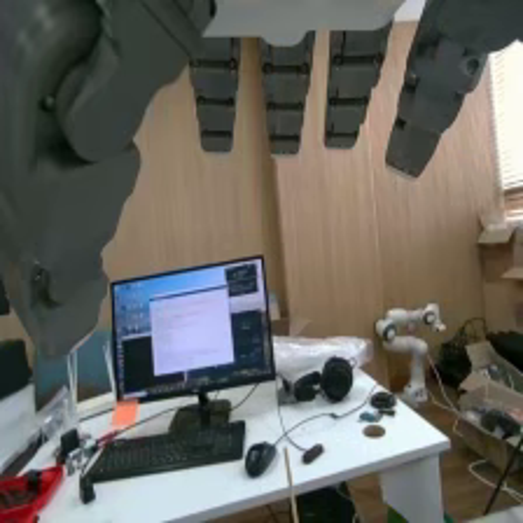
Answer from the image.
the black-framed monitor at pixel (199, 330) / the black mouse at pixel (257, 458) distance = 40.6 centimetres
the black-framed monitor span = 54.0 centimetres
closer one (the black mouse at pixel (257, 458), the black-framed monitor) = the black mouse
